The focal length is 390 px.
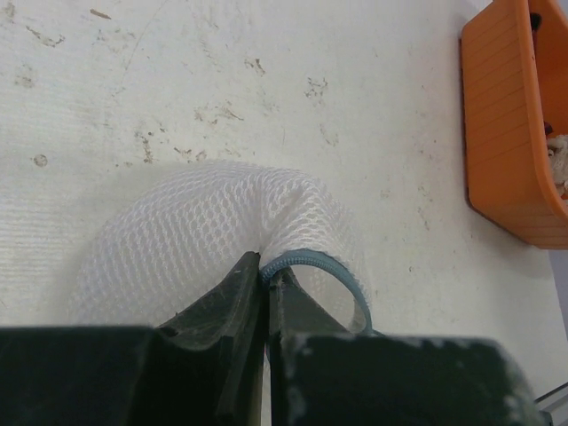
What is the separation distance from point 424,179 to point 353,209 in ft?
0.459

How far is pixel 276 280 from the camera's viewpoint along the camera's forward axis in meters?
0.113

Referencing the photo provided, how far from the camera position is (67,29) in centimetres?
23.5

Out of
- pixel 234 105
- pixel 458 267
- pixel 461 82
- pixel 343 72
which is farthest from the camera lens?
pixel 461 82

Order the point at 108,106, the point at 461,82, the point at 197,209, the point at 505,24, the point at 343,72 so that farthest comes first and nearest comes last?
1. the point at 461,82
2. the point at 505,24
3. the point at 343,72
4. the point at 108,106
5. the point at 197,209

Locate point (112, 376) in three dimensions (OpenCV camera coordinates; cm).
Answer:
(-1.4, 1.4, 3.2)

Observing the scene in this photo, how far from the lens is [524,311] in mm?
541

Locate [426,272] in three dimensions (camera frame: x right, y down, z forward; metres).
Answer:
(0.154, 0.064, 0.414)

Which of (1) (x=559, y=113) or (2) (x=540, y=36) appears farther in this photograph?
(1) (x=559, y=113)

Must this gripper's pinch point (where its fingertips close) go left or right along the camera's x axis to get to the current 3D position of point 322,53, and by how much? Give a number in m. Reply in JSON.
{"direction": "right", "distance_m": 0.045}

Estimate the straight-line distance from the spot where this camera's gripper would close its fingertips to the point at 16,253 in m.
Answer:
0.138

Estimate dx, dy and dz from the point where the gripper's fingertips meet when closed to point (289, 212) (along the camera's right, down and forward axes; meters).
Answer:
(0.009, -0.019, 0.005)

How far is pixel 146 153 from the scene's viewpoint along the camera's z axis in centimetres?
24.9

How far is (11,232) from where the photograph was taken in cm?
19.4

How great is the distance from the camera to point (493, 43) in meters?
0.525

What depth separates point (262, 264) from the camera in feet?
0.433

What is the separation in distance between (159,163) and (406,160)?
0.290m

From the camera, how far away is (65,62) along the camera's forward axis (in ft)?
0.754

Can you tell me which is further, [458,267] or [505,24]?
[505,24]

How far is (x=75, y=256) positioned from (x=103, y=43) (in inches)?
5.50

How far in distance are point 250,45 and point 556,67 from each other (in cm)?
61.0

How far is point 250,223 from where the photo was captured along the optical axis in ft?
0.590

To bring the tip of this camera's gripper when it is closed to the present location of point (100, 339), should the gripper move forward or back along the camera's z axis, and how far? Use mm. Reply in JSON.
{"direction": "back", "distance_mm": 116}

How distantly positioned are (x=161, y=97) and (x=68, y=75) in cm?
5.7

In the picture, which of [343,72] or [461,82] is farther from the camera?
[461,82]

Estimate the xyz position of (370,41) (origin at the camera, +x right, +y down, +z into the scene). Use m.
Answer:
(0.100, -0.199, 0.446)

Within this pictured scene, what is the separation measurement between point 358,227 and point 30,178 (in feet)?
0.855
